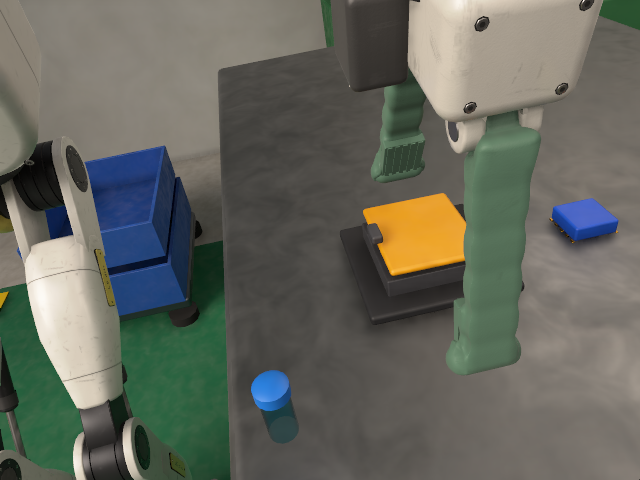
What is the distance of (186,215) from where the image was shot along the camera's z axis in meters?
2.024

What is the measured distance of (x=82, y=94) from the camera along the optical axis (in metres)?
2.505

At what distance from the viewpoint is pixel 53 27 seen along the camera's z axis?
2319 mm

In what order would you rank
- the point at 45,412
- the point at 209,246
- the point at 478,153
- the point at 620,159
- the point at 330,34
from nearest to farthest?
the point at 478,153, the point at 620,159, the point at 45,412, the point at 209,246, the point at 330,34

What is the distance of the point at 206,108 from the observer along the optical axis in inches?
104.24

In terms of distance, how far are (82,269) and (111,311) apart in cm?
8.1

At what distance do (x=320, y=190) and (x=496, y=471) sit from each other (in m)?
0.450

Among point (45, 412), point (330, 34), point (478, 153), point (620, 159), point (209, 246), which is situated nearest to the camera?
point (478, 153)

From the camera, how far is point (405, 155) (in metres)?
0.315

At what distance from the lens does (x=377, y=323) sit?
1.675ft

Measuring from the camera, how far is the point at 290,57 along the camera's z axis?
1258 millimetres

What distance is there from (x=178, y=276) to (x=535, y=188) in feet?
4.118

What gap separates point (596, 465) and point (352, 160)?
53.1 cm

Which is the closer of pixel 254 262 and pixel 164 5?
pixel 254 262

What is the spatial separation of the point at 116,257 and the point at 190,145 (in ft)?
4.258

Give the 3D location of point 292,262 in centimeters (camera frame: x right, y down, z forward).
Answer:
(-3.3, 2.7, 61.4)

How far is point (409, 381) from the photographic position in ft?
1.494

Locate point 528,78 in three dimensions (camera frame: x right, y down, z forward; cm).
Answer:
(6.3, -4.9, 15.6)

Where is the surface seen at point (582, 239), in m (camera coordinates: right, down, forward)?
(0.291, -0.001, 0.571)

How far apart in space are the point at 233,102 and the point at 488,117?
0.957 m

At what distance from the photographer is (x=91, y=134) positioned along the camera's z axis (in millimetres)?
2623

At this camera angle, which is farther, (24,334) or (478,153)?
(24,334)

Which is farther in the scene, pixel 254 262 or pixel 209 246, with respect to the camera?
pixel 209 246
